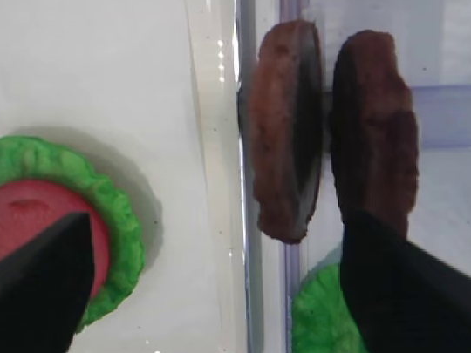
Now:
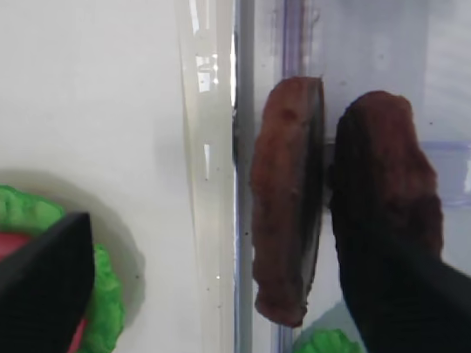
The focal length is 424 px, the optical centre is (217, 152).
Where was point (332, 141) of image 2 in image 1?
[330, 89]
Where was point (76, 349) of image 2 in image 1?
[101, 287]
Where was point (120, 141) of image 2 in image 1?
[135, 96]
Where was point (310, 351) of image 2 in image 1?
[316, 286]
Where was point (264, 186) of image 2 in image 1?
[260, 111]
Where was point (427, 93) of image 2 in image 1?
[420, 39]
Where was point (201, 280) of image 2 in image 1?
[213, 224]
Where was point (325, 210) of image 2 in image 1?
[326, 156]
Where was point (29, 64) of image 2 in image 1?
[50, 26]
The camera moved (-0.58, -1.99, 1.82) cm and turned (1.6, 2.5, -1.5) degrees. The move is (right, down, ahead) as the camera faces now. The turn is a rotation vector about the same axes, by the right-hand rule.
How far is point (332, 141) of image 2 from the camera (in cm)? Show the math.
Same point in image 1: (330, 89)
Lens distortion: small
Without the rotation = (330, 89) rotated by (-1.6, -2.5, 1.5) degrees = (311, 104)
Parallax in y = 104 - 141 = -37 px
Pixels from centre = 104 - 152 = -48 px
Depth = (focal length * move down - pixels from centre * move ahead) / parallax = (424 * (-1.99) - (-48) * 1.82) / (-37) = (-843.76 - (-87.36)) / (-37) = -756.4 / (-37) = 20.4 cm
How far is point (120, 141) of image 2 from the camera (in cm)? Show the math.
Same point in image 1: (135, 96)
Lens distortion: small
Without the rotation = (135, 96) rotated by (-1.6, -2.5, 1.5) degrees = (117, 105)
Parallax in y = 105 - 141 = -36 px
Pixels from centre = 105 - 152 = -47 px
Depth = (focal length * move down - pixels from centre * move ahead) / parallax = (424 * (-1.99) - (-47) * 1.82) / (-36) = (-843.76 - (-85.54)) / (-36) = -758.22 / (-36) = 21.1 cm
